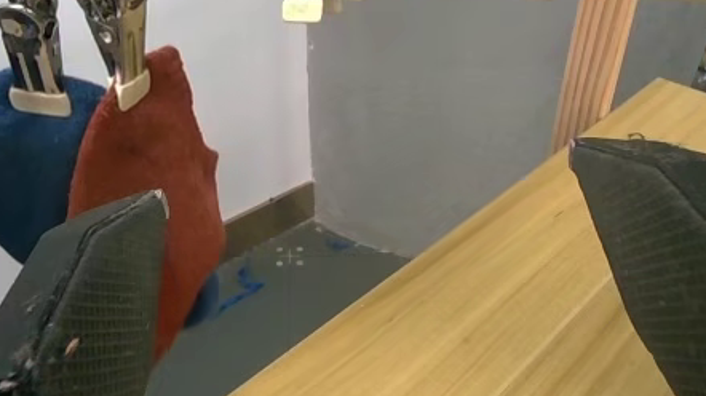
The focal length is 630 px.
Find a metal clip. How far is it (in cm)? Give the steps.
Pixel: (114, 10)
Endpoints: (89, 27), (146, 5)
Apparent size = √((146 − 89)² + (27 − 5)²) = 61 px
Physical size ≈ 2.7 cm
Depth = focal length × physical size ÷ apparent size = 630 × 2.7 ÷ 61 = 27.9 cm
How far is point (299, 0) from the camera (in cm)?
26.9
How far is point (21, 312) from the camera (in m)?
0.067
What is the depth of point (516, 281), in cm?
38.6
